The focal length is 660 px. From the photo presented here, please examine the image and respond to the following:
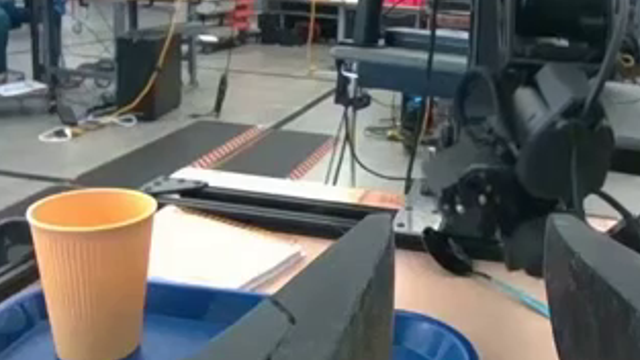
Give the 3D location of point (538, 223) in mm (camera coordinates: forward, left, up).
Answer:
(490, -166, -34)

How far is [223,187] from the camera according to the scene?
84.4 centimetres

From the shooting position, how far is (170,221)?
80.6cm

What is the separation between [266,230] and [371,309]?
71.4 cm

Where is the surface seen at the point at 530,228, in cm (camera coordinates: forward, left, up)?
(49.3, -16.1, -3.7)

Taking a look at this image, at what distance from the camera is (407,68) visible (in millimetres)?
1059

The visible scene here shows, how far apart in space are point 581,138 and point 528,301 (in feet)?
0.926

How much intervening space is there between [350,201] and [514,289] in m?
0.224

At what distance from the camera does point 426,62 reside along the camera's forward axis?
1.052m

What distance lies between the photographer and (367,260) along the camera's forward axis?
0.285 feet

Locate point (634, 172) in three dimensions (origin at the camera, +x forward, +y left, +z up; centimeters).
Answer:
(89.5, -44.9, 0.9)

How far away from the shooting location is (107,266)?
49.7 centimetres

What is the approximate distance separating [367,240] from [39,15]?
4265 mm

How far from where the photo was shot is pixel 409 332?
0.555 meters

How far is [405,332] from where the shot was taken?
55.7 cm

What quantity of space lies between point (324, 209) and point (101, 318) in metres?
0.328

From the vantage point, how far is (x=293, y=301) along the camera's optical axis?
0.076 metres
